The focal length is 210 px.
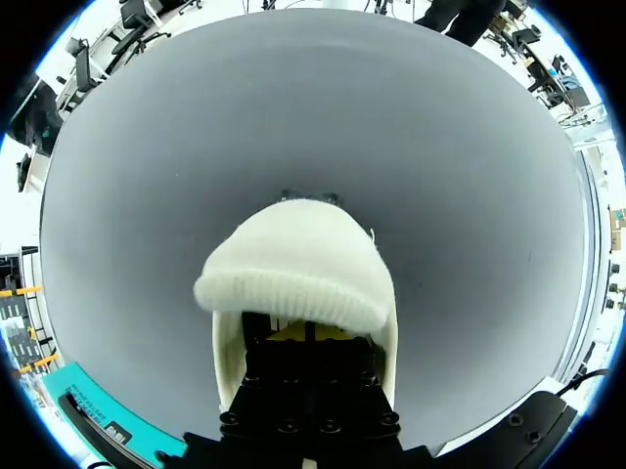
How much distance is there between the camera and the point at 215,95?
0.157m

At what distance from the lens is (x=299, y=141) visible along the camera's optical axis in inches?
6.09

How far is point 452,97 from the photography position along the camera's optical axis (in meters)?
0.154

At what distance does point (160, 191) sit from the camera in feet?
0.511

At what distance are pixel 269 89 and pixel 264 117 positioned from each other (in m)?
0.036

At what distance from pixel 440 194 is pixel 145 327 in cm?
32.2

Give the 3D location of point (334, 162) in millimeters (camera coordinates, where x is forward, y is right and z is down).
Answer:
(154, 18, -61)

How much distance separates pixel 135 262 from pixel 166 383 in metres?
0.148

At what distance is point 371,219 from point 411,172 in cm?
5.6

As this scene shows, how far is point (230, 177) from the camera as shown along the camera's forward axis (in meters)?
0.155

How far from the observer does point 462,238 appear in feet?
0.495

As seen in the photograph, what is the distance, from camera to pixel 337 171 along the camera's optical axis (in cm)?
15.4

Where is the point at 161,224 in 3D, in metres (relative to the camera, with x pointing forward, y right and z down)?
(0.155, -0.138, -0.014)

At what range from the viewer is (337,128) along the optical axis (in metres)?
0.154

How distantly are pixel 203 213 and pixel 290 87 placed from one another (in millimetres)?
141

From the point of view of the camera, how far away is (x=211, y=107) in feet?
0.514

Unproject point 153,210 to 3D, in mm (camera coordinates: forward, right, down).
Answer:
(156, -153, -28)

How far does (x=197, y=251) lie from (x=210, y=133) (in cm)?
10.8
